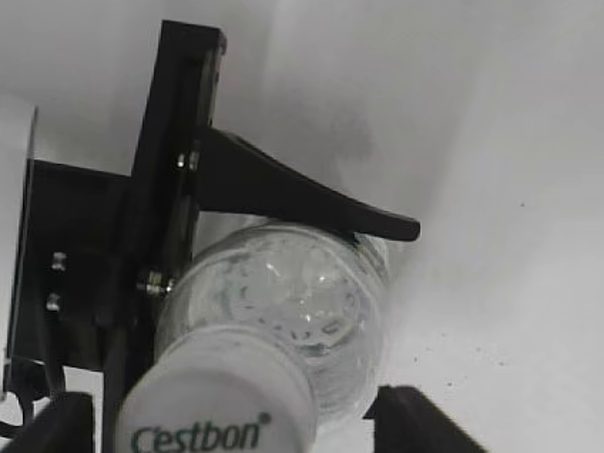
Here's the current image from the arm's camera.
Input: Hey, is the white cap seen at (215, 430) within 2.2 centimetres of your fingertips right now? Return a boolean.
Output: false
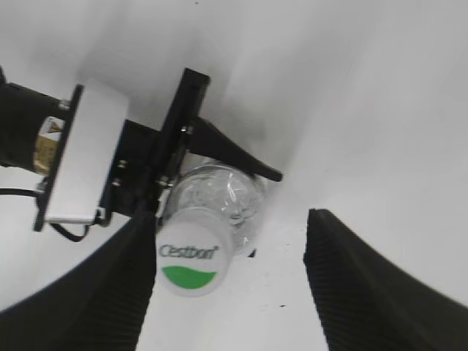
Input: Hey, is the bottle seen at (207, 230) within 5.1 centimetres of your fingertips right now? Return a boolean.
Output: true
